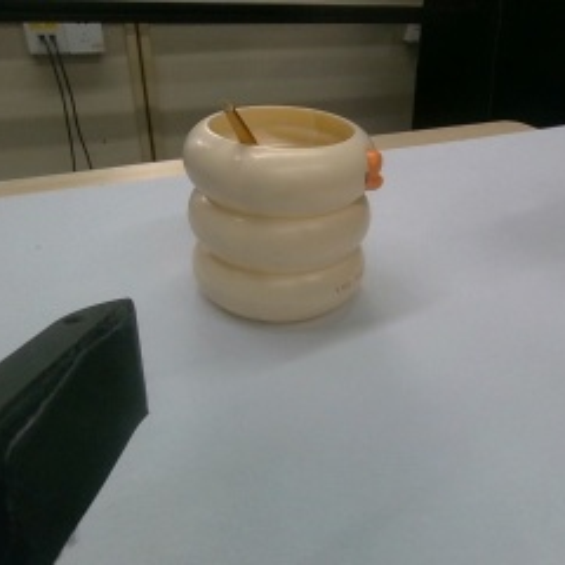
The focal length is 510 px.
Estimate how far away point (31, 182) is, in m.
0.47
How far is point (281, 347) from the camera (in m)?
0.27
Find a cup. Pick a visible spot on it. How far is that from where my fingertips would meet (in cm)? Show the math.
Where the fingertips would meet: at (381, 312), depth ≈ 11.2 cm
Cup: at (276, 213), depth ≈ 24.4 cm
Ahead = object depth − fingertip depth = 24.4 − 11.2 = 13.2 cm
Right of the fingertips ≈ -3.8 cm
Down from the fingertips ≈ -4.0 cm
Total distance = √(ahead² + right² + down²) = √(13.2² + (-3.8)² + (-4.0)²) = 14.3 cm
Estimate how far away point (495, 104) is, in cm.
152.8
